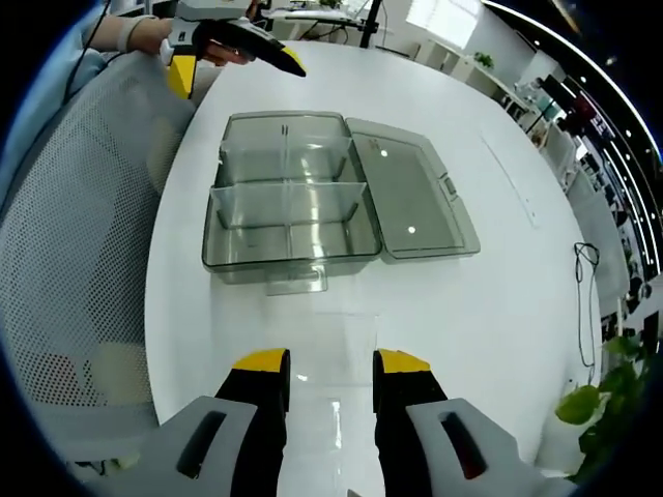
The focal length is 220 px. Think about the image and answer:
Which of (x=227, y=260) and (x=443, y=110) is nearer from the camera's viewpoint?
(x=227, y=260)

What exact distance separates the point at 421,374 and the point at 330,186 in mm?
128

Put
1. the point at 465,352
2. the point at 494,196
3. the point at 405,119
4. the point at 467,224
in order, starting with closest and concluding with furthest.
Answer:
the point at 465,352 < the point at 467,224 < the point at 494,196 < the point at 405,119

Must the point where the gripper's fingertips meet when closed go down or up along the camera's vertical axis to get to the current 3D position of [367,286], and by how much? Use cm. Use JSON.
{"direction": "up", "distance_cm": 3.4}

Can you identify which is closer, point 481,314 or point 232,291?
point 232,291

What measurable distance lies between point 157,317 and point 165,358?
0.035 metres

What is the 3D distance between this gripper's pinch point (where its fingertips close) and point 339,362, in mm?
34

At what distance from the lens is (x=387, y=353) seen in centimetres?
10.2

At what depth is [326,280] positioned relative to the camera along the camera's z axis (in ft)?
0.578

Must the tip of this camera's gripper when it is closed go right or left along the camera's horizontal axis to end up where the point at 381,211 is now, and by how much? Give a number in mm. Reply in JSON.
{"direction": "right", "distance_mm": 37}

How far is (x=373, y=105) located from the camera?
305mm

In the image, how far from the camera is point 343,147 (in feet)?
0.583

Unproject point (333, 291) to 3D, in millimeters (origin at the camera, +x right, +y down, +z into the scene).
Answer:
(1, 30, 174)

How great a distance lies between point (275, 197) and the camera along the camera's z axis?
0.150 metres

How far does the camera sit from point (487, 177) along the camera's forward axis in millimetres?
295

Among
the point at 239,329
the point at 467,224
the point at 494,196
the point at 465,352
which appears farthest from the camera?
the point at 494,196

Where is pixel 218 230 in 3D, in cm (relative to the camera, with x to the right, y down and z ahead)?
(-8.5, -1.7, 14.8)

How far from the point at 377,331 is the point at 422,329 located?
4.3 cm

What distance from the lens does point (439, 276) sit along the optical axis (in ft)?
0.649

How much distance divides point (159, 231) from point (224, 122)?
0.172 meters

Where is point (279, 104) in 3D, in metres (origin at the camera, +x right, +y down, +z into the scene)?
(-0.078, -0.221, 0.263)

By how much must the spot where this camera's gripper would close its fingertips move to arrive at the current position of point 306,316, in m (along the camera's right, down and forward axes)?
(-0.024, -0.014, 0.037)

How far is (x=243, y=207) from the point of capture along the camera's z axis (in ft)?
0.508

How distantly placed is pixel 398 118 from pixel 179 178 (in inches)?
12.95

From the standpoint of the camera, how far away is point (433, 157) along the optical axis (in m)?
0.225

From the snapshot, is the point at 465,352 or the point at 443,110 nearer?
the point at 465,352

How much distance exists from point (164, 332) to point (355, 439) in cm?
17.6
